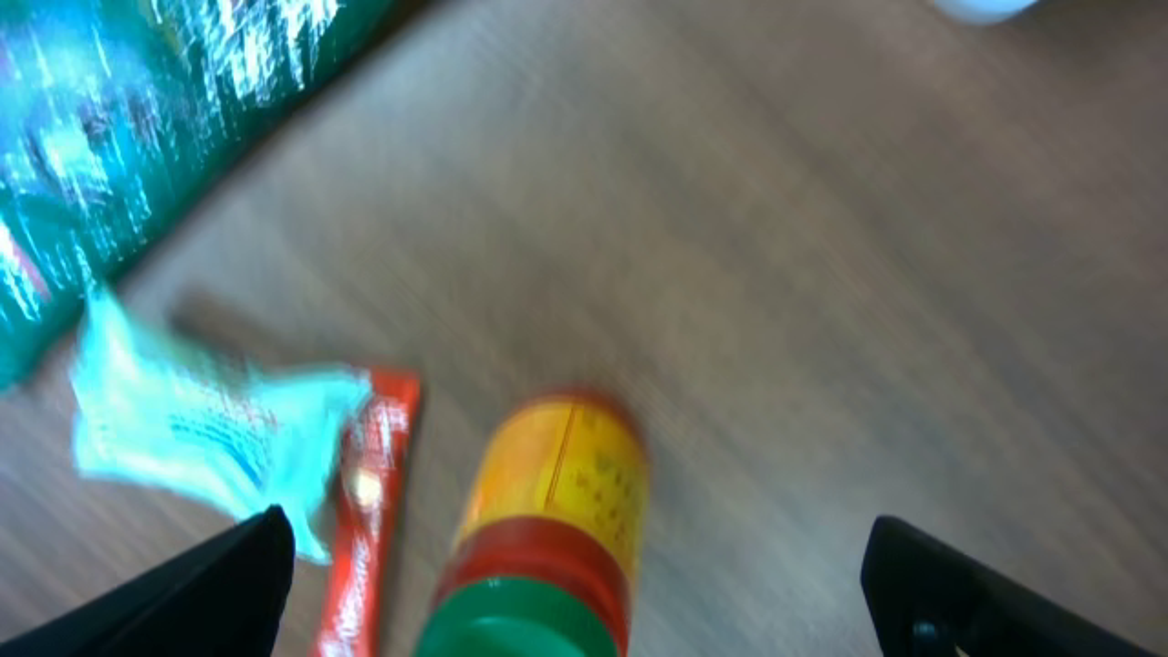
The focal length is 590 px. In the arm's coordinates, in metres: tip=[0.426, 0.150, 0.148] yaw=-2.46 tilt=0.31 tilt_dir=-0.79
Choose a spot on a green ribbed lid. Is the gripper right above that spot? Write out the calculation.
Green ribbed lid: at (513, 617)
Going straight down, the gripper lands at: (592, 364)
Offset right in the image: about -0.016 m
Offset up in the image: about -0.035 m
Image right, in the arm's axes = (cos(yaw), sin(yaw)) = (cos(-2.46), sin(-2.46)) = (-0.777, -0.630)
Image up, in the arm's axes = (-sin(yaw), cos(yaw)) = (0.630, -0.777)
Move = offset right * image right + offset up * image up = -0.016 * (-0.777, -0.630) + (-0.035) * (0.630, -0.777) = (-0.010, 0.037) m
Target = tip + move = (0.426, 0.150) + (-0.010, 0.037) = (0.416, 0.187) m
Distance to move = sqrt((-0.010)^2 + 0.037^2) = 0.038 m
Lined up (within 0.02 m)? 0.038 >= 0.02, so no
